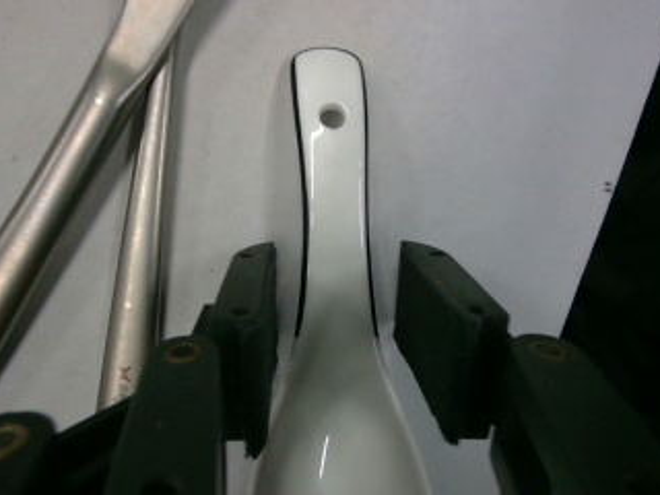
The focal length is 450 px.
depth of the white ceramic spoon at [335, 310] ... 9.7 centimetres
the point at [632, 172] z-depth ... 17.7 centimetres
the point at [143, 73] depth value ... 9.8 centimetres
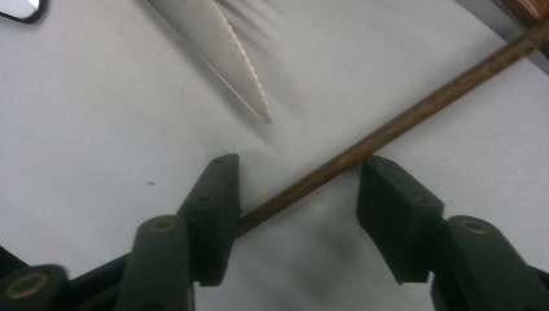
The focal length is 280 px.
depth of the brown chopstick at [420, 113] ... 10.4 centimetres
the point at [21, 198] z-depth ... 10.9 centimetres
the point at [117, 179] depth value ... 10.8 centimetres
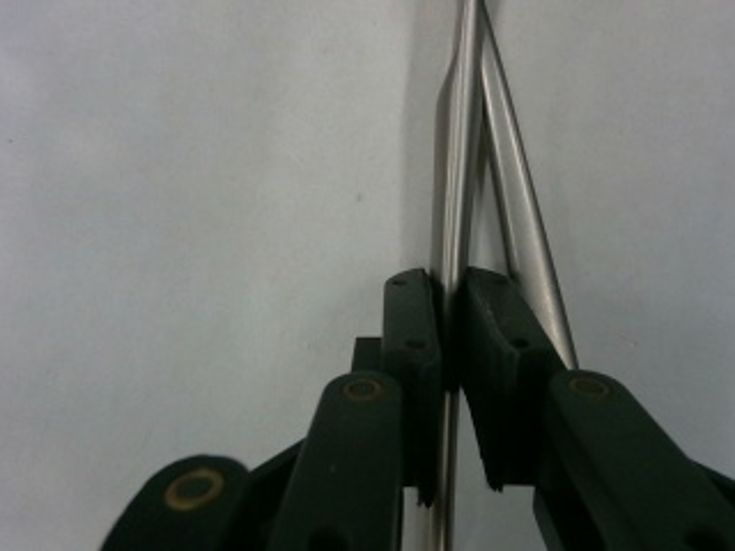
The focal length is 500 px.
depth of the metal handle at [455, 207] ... 9.2 centimetres
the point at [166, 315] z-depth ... 11.7 centimetres
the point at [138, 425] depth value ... 12.0 centimetres
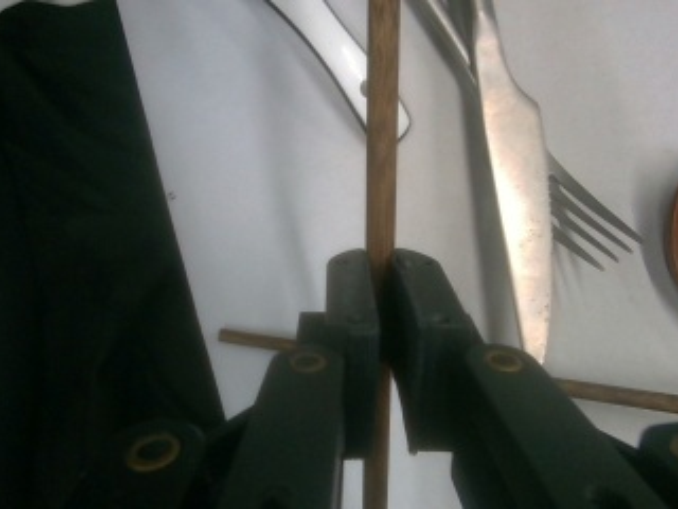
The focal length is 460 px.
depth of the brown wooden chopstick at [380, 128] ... 8.4 centimetres
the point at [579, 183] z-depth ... 17.3 centimetres
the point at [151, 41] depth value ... 16.7 centimetres
